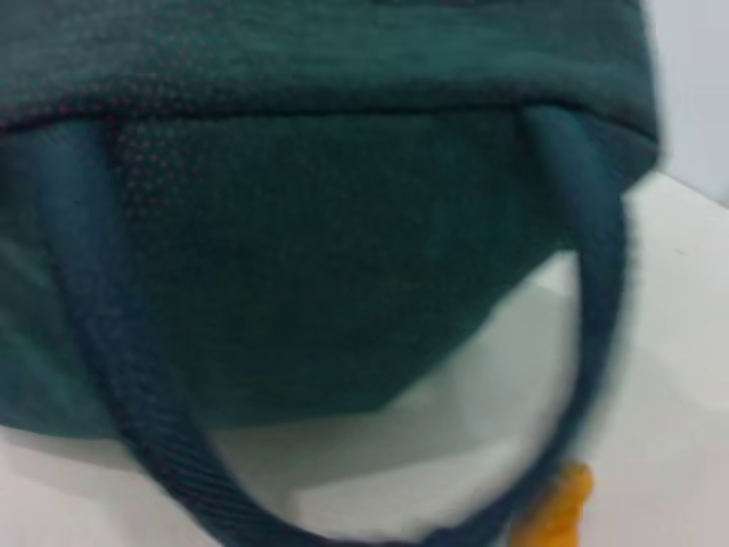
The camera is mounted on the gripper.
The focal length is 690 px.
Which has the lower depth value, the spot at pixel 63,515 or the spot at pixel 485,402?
the spot at pixel 63,515
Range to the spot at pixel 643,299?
around 14.1 inches
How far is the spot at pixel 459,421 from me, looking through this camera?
around 11.3 inches
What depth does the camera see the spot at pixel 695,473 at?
around 10.6 inches
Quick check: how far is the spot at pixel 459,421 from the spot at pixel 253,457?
around 3.3 inches
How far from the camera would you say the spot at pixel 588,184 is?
around 5.8 inches
